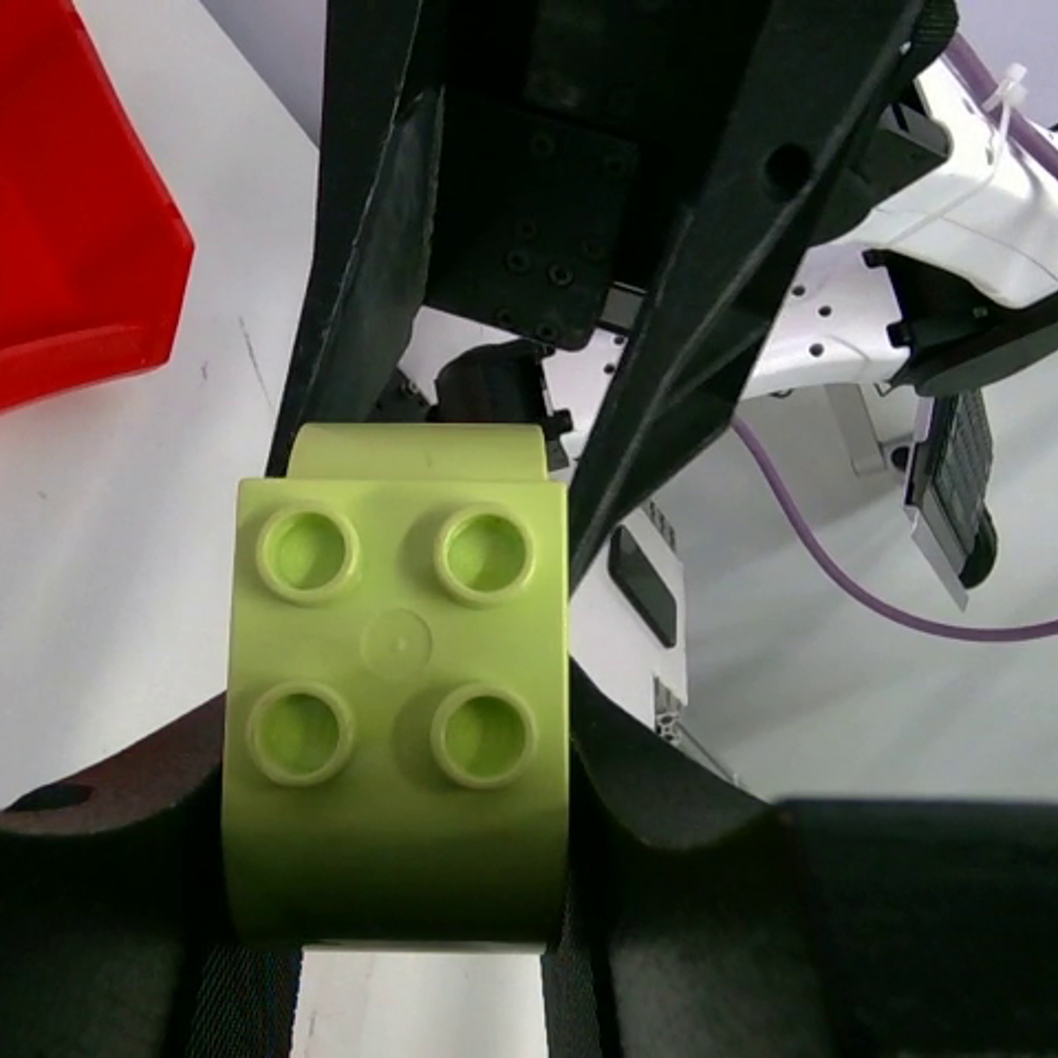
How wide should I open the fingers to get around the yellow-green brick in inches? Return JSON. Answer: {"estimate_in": 1.3}
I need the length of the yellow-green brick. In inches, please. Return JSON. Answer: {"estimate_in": 2.3}
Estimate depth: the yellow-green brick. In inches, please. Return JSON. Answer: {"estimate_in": 3.3}
